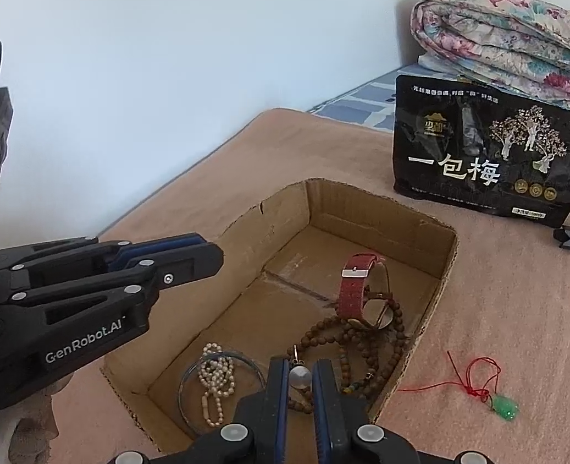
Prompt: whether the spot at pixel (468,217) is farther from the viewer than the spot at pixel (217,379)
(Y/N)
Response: Y

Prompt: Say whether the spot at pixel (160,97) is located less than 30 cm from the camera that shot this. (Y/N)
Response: N

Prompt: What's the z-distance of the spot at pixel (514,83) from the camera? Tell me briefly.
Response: The depth of the spot at pixel (514,83) is 78 cm.

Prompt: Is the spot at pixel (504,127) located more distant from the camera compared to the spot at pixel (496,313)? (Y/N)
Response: Y

